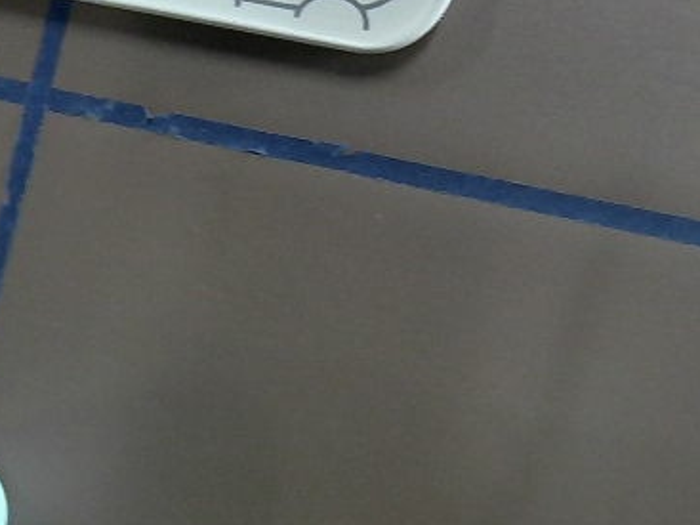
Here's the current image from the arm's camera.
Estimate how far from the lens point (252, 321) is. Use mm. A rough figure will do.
357 mm
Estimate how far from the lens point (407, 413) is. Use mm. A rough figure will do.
347 mm
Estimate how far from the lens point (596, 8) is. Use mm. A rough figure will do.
346 mm
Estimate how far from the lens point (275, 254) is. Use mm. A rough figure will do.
357 mm
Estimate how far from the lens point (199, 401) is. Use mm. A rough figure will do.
358 mm
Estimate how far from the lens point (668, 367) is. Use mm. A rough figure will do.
334 mm
